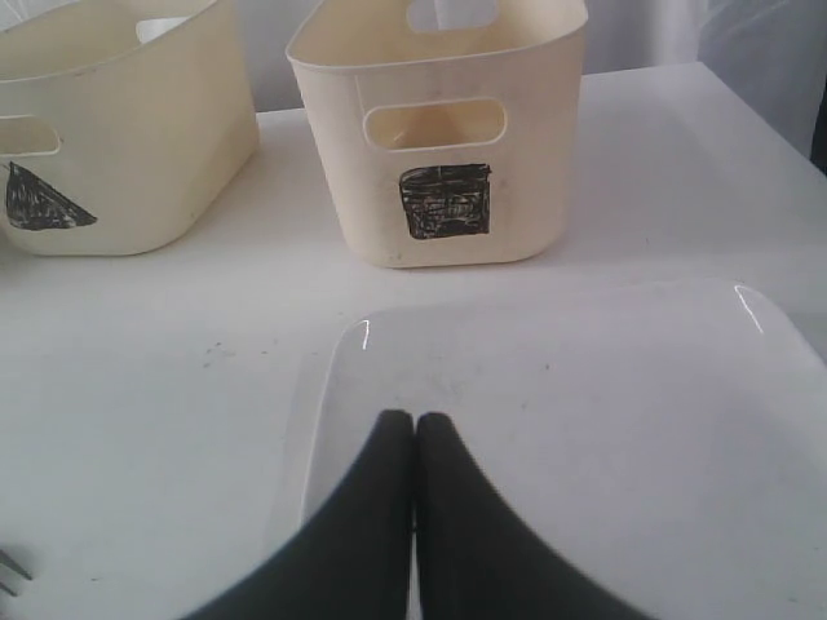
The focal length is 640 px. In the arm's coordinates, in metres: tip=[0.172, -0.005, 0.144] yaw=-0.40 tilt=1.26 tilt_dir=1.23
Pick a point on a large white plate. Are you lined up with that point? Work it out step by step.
Large white plate: at (582, 426)
Spot straight below the gripper: below the picture
Offset right in the picture: about 0.061 m
Offset up in the picture: about 0.132 m
Picture right, in the arm's axes = (cos(yaw), sin(yaw)) = (cos(-0.40), sin(-0.40)) = (0.921, -0.389)
Picture up, in the arm's axes = (-sin(yaw), cos(yaw)) = (0.389, 0.921)
Move = offset right * picture right + offset up * picture up = 0.061 * (0.921, -0.389) + 0.132 * (0.389, 0.921) = (0.108, 0.098) m
Goal = tip + move = (0.172, -0.005) + (0.108, 0.098) = (0.280, 0.093) m
Distance to move = sqrt(0.108^2 + 0.098^2) = 0.146 m
Lined up (within 0.02 m)? 0.146 >= 0.02, so no
